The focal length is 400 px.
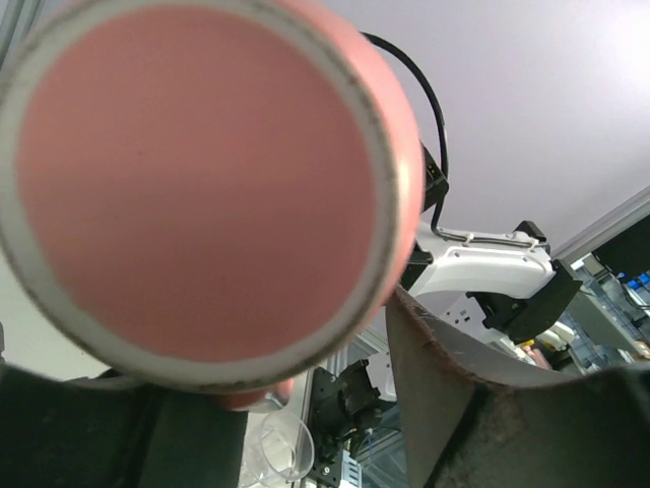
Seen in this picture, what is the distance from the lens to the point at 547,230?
0.819 metres

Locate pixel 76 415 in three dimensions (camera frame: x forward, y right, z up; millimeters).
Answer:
(46, -30, -20)

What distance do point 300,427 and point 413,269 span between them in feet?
1.297

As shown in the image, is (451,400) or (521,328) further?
(521,328)

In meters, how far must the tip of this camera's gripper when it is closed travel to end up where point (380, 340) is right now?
0.844

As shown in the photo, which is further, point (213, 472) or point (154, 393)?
point (213, 472)

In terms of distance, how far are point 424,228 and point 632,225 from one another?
0.703m

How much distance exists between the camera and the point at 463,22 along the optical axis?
0.622m

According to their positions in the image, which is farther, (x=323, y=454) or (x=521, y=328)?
(x=323, y=454)

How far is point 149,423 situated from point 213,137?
42 mm

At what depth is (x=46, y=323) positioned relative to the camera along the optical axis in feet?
1.545

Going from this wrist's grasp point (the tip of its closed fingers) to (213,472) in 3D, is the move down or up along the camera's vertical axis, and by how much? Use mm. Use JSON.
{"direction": "down", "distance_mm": 33}

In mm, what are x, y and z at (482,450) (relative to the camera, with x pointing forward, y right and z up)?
(61, 24, -32)

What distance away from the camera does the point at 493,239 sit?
408 mm

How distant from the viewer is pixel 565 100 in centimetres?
67.4

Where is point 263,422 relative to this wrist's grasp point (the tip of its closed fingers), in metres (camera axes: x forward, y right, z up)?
(0.419, -0.091, -0.238)

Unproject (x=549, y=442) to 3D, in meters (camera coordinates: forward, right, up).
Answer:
(0.046, 0.026, -0.023)

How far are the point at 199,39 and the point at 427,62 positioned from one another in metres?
0.693

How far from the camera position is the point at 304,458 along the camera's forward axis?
57.8 centimetres

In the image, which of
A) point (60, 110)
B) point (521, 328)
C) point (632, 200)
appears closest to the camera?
point (60, 110)

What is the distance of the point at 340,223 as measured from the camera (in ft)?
0.168

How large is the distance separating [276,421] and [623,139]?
2.516ft

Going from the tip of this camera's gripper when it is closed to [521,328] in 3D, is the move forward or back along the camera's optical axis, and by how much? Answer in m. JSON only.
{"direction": "forward", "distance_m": 0.318}

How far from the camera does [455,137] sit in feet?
2.367

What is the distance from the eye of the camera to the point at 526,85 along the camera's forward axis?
26.26 inches

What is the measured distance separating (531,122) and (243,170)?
778 mm

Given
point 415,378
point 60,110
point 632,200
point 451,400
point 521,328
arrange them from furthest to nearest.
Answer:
1. point 632,200
2. point 521,328
3. point 415,378
4. point 451,400
5. point 60,110
